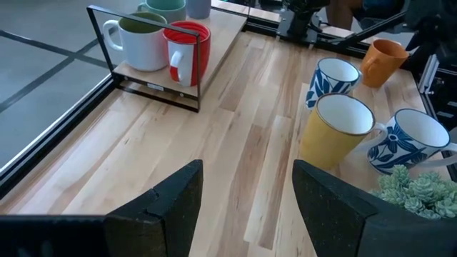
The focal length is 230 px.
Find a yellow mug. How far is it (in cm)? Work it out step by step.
Location: (341, 122)
Endpoints: (321, 97), (348, 152)
Span in pixels = √((348 - 321)² + (152 - 97)²) = 61 px
True span ≈ 10.2 cm
Depth = focal length · true span / span in pixels = 230 · 10.2 / 61 = 38.5 cm
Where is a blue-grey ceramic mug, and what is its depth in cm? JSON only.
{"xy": [337, 77], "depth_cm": 47.5}
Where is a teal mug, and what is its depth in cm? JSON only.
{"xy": [175, 11], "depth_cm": 48.7}
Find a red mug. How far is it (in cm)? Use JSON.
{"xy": [181, 41], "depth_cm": 40.3}
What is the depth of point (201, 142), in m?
0.449
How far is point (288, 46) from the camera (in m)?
0.723
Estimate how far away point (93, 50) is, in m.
2.040
